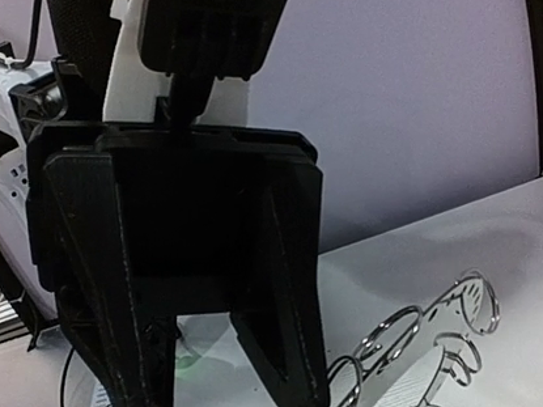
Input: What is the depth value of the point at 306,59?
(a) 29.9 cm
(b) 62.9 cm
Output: (b)
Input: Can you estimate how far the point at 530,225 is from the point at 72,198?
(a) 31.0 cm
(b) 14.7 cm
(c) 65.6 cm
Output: (c)
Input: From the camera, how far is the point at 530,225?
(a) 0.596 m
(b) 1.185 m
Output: (a)
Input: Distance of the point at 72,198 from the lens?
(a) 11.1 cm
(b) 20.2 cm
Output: (a)
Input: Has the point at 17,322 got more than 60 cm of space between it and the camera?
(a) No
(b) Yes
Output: (b)
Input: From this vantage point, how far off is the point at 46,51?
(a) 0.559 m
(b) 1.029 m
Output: (a)
